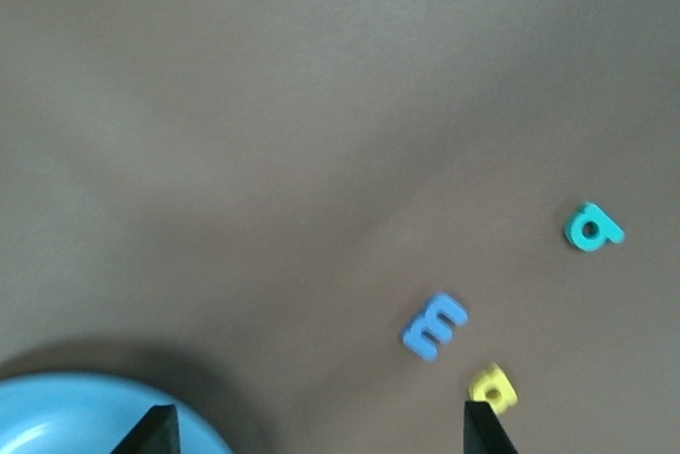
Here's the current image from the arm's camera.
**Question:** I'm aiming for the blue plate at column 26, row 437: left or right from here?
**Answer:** left

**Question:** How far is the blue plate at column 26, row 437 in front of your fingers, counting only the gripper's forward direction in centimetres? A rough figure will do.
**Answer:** 9

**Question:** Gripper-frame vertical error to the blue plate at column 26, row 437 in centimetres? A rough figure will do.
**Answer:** 6 down

